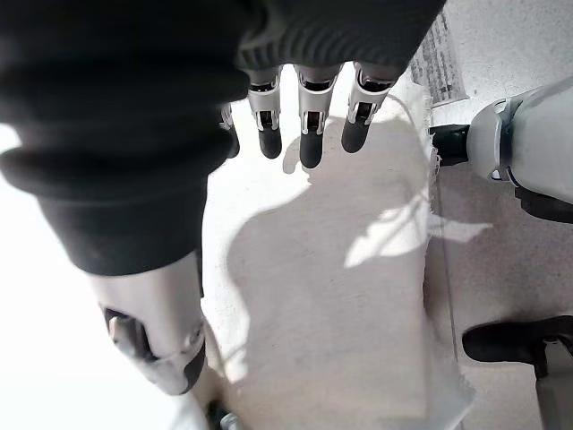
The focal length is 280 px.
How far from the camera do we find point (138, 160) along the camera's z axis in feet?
0.254

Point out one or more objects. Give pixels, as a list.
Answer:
- cream sheet [341, 313]

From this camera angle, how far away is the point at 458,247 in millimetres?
590

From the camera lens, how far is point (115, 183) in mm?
71

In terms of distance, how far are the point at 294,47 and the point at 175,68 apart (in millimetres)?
38

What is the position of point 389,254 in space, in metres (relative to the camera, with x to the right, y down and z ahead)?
(0.139, 0.032, 0.338)

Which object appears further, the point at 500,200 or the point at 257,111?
the point at 500,200

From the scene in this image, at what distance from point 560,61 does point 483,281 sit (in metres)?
0.435

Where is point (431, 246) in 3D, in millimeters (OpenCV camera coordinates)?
(336, 40, 605)

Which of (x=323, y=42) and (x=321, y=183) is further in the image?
(x=321, y=183)

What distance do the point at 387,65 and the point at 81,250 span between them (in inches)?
4.96

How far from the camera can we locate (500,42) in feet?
1.723

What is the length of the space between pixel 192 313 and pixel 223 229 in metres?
0.177

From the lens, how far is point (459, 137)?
51.6 centimetres

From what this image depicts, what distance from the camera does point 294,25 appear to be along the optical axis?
74 millimetres

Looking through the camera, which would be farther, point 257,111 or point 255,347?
point 255,347

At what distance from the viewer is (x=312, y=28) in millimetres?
75

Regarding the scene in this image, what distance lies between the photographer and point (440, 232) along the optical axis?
595 millimetres
